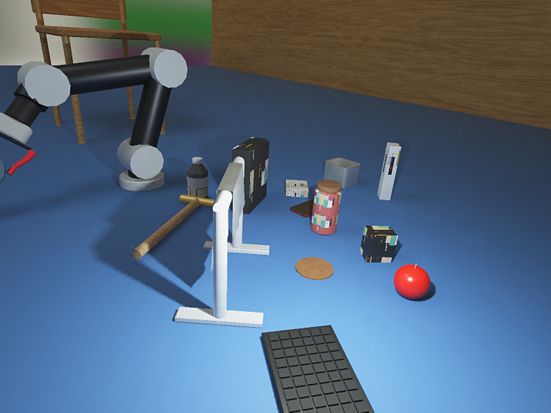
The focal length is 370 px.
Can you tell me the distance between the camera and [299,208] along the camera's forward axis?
3.759 feet

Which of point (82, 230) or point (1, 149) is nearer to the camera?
point (82, 230)

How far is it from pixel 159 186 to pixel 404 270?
2.716 feet

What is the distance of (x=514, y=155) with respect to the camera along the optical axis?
1.947 m

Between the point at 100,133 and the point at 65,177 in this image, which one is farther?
the point at 100,133

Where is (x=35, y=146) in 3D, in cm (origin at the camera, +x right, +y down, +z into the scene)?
(-100.3, -24.9, 155.5)

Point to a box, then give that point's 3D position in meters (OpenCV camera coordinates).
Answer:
[253, 171], at (-0.063, -0.102, 1.074)

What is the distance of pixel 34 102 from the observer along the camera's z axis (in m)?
1.012

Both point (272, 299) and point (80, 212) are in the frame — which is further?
point (80, 212)

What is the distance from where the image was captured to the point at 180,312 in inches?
27.05

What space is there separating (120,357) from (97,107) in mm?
2143

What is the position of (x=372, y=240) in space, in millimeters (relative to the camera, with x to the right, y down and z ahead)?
(229, 81, 881)

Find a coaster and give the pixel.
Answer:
(314, 268)

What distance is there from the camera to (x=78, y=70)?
104.7cm

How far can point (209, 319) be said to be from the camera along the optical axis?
0.677m

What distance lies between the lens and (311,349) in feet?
2.036

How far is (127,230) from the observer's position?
971mm

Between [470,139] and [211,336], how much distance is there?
211.7 cm

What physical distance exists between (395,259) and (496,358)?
0.318 m
